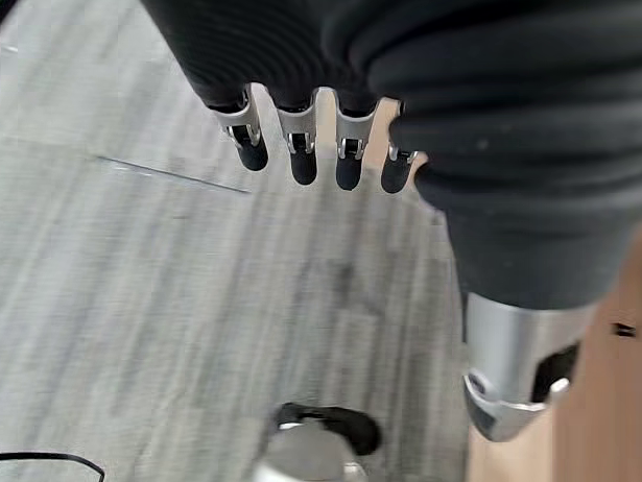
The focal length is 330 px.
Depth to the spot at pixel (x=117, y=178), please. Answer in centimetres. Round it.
~68 centimetres.
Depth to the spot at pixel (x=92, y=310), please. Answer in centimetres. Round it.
~59 centimetres.
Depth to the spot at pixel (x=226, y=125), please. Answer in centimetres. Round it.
~15 centimetres.
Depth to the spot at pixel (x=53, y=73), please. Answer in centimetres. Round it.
~76 centimetres.
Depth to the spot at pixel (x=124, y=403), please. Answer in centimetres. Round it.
~55 centimetres.
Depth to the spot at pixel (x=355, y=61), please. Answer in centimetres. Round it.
~6 centimetres.
